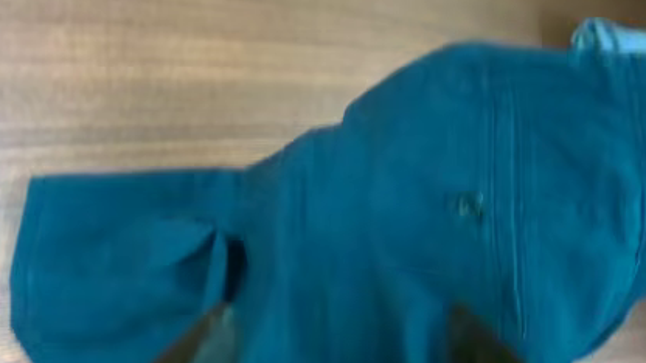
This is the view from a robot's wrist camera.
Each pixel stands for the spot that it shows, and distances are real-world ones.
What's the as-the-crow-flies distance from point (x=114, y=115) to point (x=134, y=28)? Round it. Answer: 0.08 m
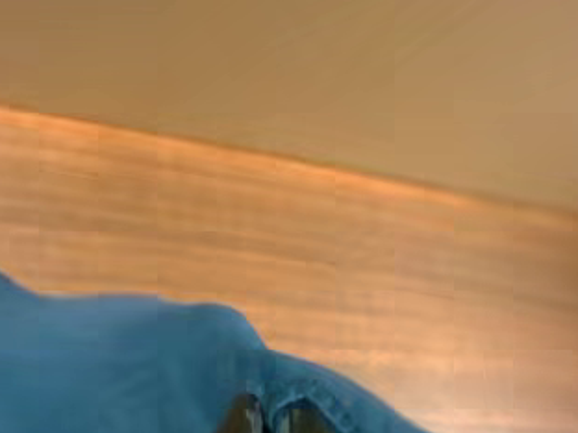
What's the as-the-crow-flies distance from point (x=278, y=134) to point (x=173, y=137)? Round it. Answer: 0.09 m
